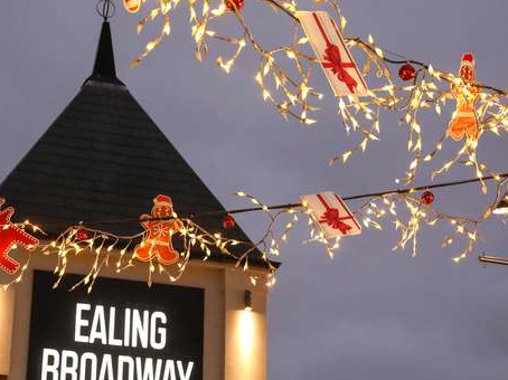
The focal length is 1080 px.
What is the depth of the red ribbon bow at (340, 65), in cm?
589.5
